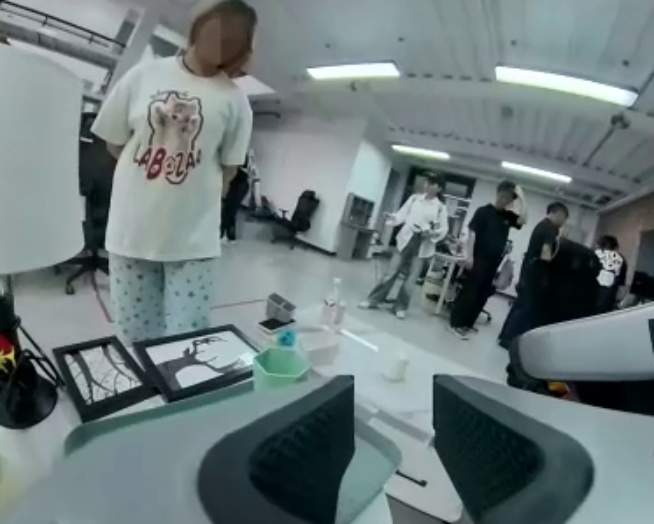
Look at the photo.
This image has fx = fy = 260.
Prompt: between the cup located at [283, 361] and pixel [490, 162] which is further from camera
Response: Probably pixel [490, 162].

Prompt: Between pixel [207, 368] and the cup located at [283, 361], what's the distance (m)?
Response: They're about 0.14 m apart.

Prompt: I'd like to know which is nearer the camera: pixel [316, 132] or pixel [491, 223].
Response: The closer one is pixel [491, 223].

